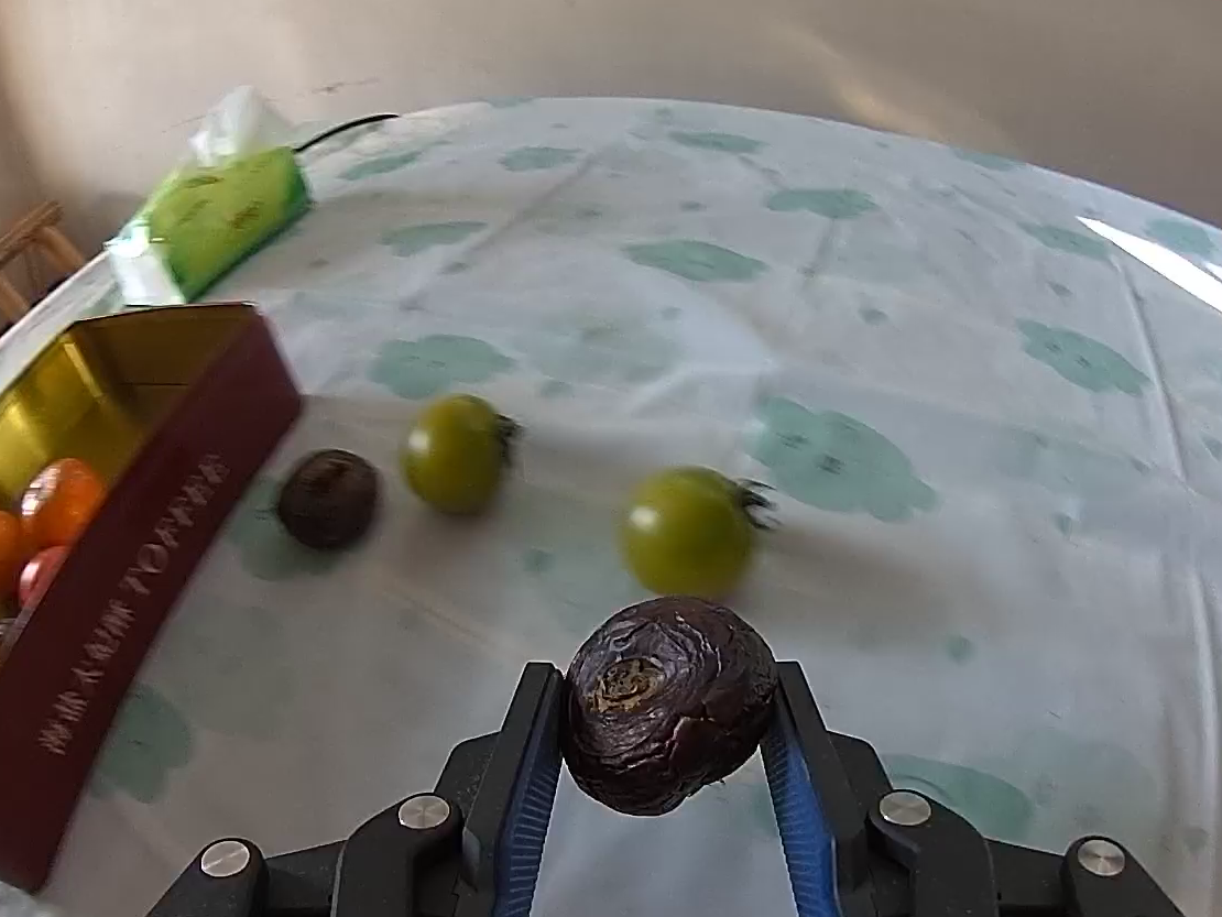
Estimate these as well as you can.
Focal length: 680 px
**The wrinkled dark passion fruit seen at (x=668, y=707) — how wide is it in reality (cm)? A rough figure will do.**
About 4 centimeters across.

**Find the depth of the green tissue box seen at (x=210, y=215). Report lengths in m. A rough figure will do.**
Roughly 0.34 meters.

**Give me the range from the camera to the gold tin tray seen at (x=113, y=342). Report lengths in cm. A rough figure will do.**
It's 26 centimeters away.

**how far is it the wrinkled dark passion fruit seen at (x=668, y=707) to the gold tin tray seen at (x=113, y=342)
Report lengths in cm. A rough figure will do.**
35 centimeters

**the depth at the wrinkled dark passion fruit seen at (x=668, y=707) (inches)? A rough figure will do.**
The wrinkled dark passion fruit seen at (x=668, y=707) sits about 4 inches away.

